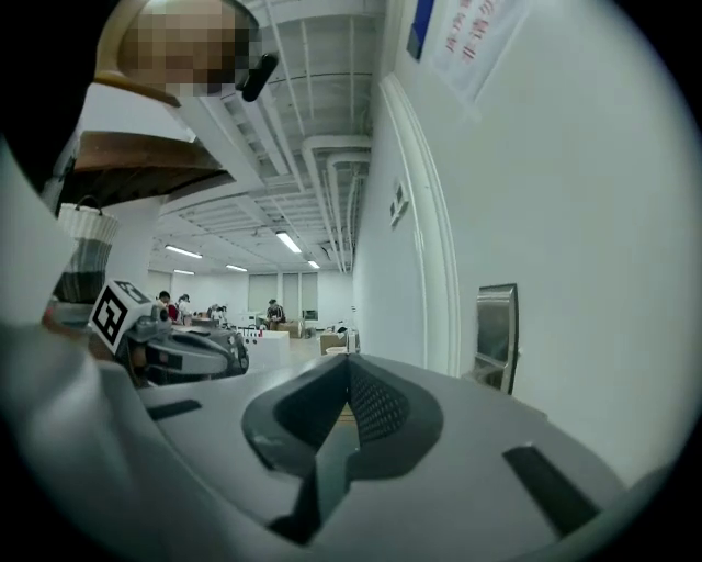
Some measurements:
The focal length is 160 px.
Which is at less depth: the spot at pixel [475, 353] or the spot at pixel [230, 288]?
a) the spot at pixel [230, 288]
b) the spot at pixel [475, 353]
b
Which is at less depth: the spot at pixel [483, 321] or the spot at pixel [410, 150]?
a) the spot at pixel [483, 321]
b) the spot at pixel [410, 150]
a
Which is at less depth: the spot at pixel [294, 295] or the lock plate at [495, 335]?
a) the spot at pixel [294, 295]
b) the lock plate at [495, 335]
b
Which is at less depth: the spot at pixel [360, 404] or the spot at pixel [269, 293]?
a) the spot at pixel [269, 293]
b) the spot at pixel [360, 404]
b
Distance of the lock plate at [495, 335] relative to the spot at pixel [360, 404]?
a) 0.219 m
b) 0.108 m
a
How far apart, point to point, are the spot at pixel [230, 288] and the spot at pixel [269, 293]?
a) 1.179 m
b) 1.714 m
a
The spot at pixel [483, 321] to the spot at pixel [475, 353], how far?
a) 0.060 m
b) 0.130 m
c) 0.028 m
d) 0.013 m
a
